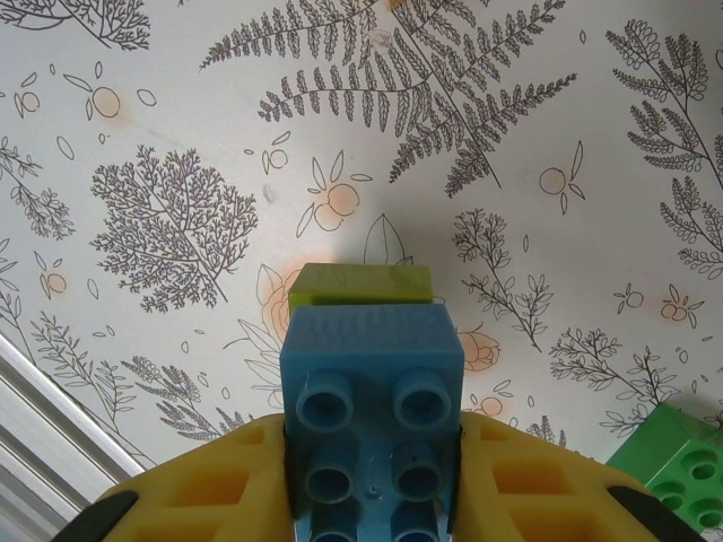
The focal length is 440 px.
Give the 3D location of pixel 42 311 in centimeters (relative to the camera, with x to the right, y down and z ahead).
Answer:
(-12.6, 1.6, 17.0)

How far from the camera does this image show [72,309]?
16.9 cm

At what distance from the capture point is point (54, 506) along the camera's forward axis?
0.210 m

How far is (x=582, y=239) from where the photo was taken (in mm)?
144

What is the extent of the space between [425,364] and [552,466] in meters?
0.026

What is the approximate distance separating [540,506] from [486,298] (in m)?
0.100

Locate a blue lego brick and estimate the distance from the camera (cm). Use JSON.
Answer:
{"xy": [371, 418], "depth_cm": 8.0}

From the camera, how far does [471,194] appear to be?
0.142 metres

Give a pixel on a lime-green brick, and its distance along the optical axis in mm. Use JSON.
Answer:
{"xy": [359, 283], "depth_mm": 112}

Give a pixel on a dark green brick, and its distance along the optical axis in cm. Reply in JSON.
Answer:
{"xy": [672, 463], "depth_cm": 15.1}

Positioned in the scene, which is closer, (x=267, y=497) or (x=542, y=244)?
(x=267, y=497)

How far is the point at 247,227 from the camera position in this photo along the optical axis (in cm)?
15.2

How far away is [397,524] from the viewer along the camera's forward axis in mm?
84

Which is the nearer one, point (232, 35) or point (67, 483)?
point (232, 35)

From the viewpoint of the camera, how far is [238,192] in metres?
0.147

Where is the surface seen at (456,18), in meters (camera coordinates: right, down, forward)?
(0.026, -0.072, 0.124)

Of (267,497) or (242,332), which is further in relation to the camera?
(242,332)

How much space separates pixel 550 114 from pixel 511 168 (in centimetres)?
1.9

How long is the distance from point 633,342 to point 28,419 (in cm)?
24.9

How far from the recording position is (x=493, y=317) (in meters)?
0.157
